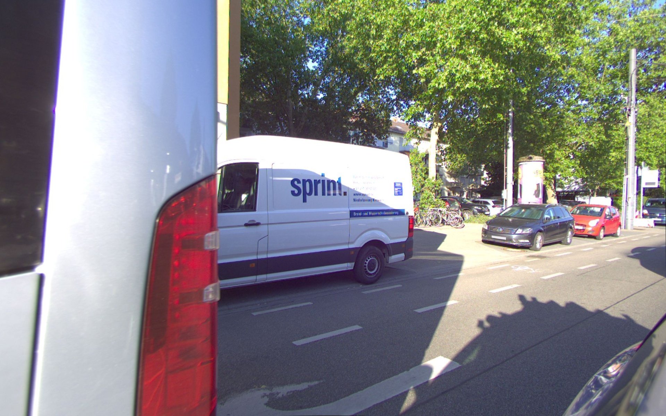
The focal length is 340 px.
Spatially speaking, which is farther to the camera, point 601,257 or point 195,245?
point 601,257

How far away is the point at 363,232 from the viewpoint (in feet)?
20.8

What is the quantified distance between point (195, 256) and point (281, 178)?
169cm

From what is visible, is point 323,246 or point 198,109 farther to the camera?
point 323,246

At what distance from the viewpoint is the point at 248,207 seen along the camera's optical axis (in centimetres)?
518

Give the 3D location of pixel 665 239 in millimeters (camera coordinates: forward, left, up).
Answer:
(14493, -14184, -1429)

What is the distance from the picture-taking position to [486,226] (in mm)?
11954

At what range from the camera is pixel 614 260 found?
29.9ft

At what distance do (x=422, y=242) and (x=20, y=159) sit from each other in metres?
13.9

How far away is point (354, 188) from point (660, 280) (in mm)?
6201

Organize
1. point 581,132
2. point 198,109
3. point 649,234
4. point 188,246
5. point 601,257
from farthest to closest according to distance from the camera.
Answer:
point 581,132 > point 649,234 > point 601,257 > point 188,246 > point 198,109

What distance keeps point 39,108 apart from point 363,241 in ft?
24.3

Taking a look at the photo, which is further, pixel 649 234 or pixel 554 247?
pixel 649 234

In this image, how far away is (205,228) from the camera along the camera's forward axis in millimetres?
4725

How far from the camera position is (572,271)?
25.1 feet

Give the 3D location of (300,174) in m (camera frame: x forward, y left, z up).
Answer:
(5.63, 0.46, 0.46)

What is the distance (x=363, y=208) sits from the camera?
6.33m

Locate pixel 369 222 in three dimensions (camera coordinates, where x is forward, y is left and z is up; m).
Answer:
(6.40, -0.75, -0.34)

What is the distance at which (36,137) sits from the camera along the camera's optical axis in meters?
12.1

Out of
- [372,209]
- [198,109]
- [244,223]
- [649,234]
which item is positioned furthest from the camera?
[649,234]

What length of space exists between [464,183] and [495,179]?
14.7m

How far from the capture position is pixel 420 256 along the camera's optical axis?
29.9 feet

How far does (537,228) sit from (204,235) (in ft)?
34.5
